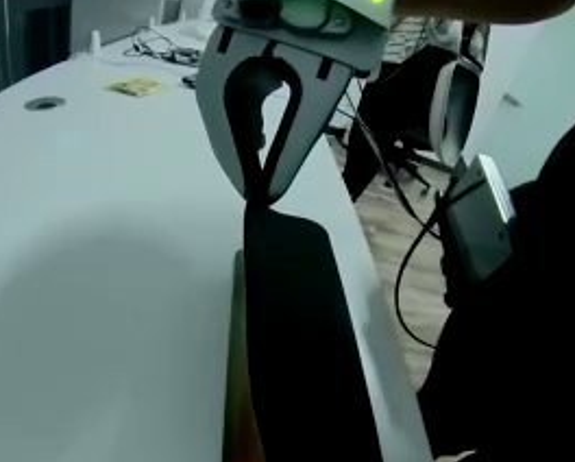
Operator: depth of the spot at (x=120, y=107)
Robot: The spot at (x=120, y=107) sits about 49.9 cm away.
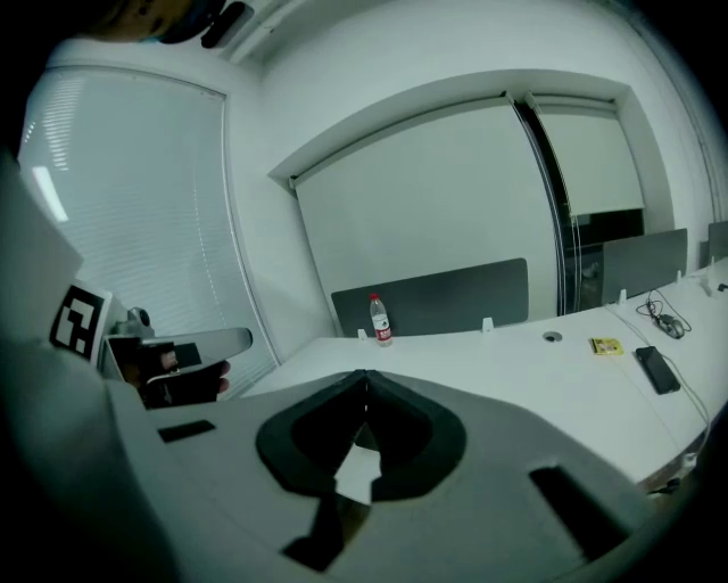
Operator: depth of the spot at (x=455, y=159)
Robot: The spot at (x=455, y=159) sits about 59.7 cm away.
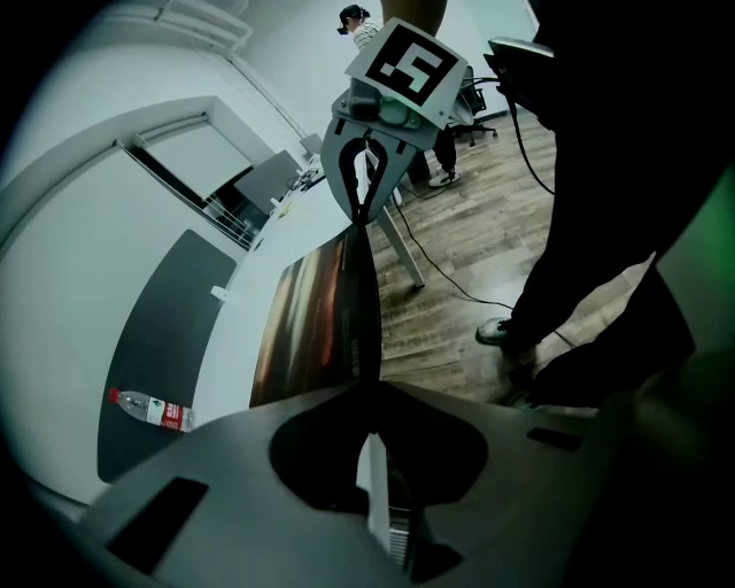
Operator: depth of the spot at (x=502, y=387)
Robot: The spot at (x=502, y=387) sits about 62.3 cm away.
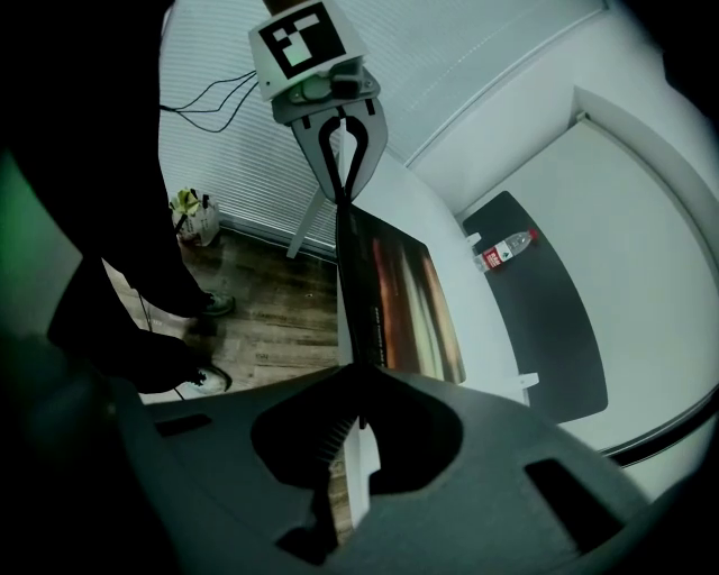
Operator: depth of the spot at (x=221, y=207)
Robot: The spot at (x=221, y=207) sits about 76.7 cm away.
